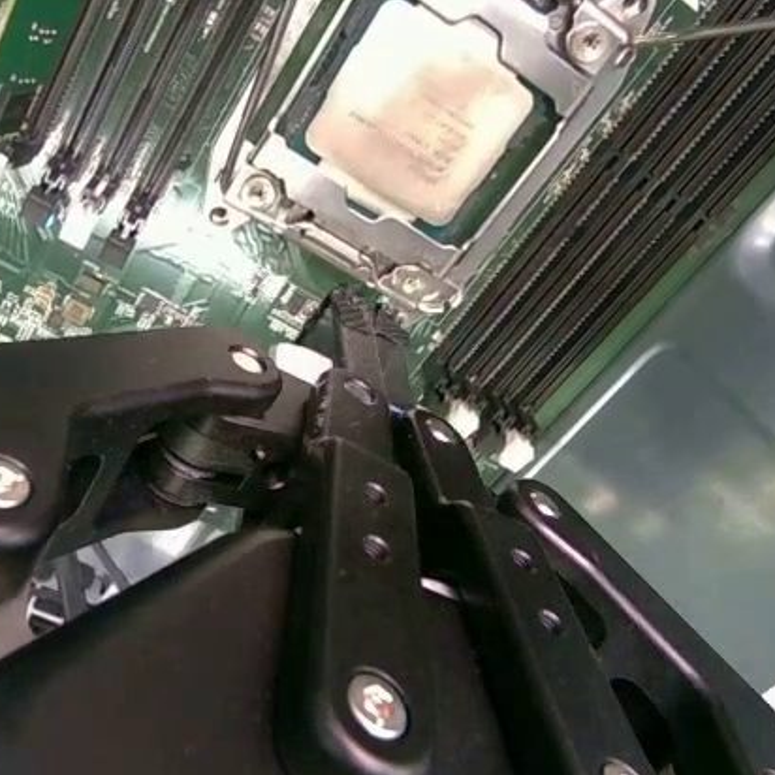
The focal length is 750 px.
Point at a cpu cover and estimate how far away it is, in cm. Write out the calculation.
Position in the image: (343, 234)
Endpoints: (304, 30), (561, 164)
Size in the image = √((561 − 304)² + (164 − 30)²) = 290 px
True size ≈ 7.1 cm
Distance from the camera = focal length × true size ÷ size in the image = 750 × 7.1 ÷ 290 = 18.4 cm
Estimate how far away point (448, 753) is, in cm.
6.9
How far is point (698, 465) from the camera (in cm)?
17.7
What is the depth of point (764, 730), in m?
0.088
